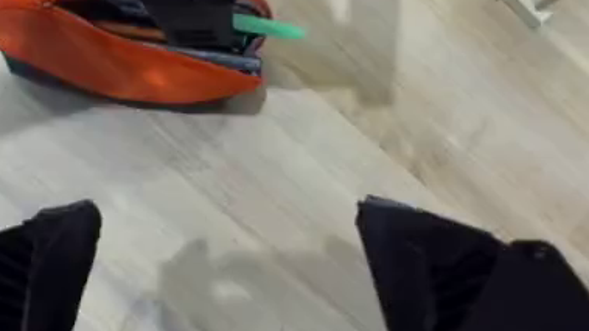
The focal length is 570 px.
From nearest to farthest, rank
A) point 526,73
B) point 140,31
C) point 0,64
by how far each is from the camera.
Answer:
1. point 140,31
2. point 0,64
3. point 526,73

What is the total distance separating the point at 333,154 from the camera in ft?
1.690

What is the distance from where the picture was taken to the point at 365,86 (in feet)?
1.728

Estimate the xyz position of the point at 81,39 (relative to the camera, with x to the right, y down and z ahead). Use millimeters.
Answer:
(-159, -94, 410)

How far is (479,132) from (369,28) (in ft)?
0.450

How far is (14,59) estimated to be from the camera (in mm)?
458

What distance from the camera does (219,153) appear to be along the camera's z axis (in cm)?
50.0

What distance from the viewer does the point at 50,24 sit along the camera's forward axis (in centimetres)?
40.6

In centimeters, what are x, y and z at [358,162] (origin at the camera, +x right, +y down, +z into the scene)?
(5.5, -0.3, 51.8)

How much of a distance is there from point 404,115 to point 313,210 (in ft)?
0.394

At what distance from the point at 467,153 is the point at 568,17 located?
16.2cm

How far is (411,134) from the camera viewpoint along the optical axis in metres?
0.528

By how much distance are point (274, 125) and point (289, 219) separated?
3.37 inches

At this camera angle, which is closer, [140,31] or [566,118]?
[140,31]

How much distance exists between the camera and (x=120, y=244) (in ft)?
1.568

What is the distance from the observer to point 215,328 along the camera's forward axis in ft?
1.584

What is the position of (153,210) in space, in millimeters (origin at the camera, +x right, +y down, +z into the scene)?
(-124, 39, 485)

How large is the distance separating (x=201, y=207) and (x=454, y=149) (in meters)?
0.233

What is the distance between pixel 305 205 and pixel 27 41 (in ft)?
0.882

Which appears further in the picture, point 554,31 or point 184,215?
point 554,31

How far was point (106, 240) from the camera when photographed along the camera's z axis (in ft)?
1.563

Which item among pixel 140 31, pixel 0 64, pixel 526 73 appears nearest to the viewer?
pixel 140 31

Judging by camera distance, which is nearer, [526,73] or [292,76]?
[292,76]
